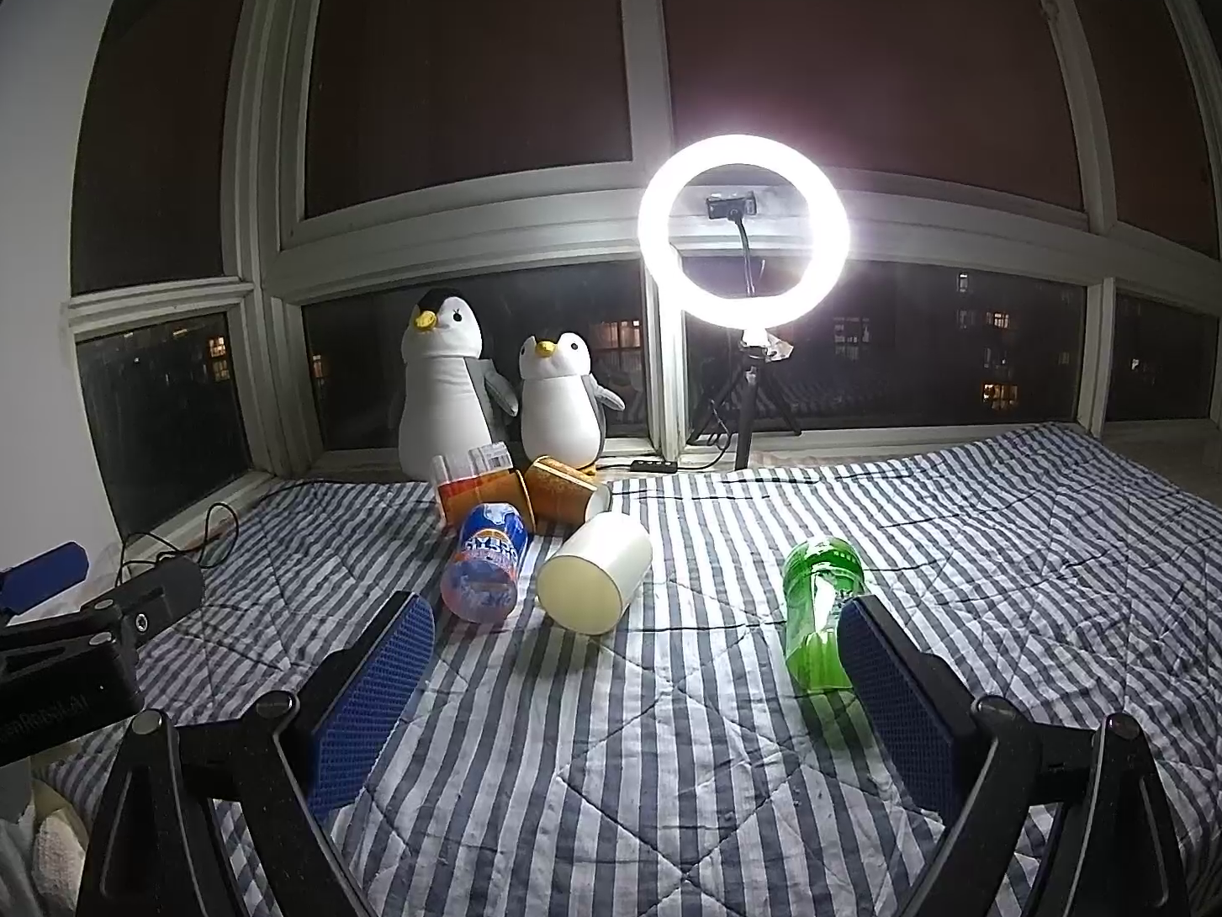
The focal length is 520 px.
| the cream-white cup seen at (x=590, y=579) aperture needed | 0.065 meters |
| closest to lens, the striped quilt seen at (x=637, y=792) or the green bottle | the striped quilt |
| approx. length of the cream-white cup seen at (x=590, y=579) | 0.108 meters |
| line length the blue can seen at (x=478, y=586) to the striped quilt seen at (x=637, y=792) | 0.211 meters |
